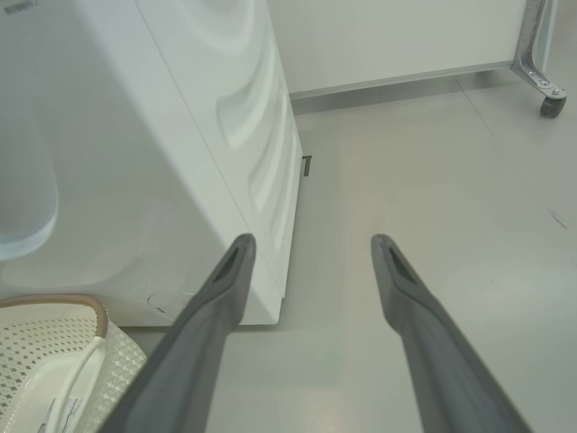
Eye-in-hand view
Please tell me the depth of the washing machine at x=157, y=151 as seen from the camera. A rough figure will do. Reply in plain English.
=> In this image, the depth of the washing machine at x=157, y=151 is roughly 227 millimeters.
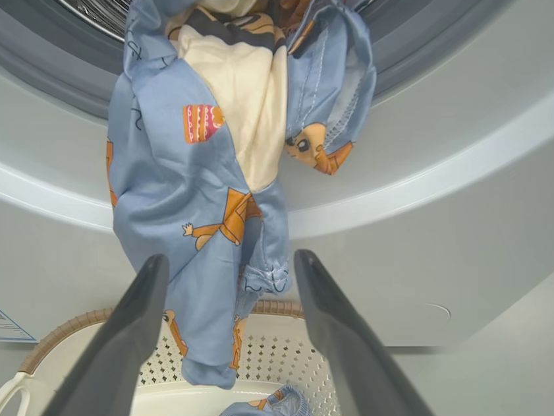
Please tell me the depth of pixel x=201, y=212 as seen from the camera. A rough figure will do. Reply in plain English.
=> In this image, the depth of pixel x=201, y=212 is roughly 177 millimeters.
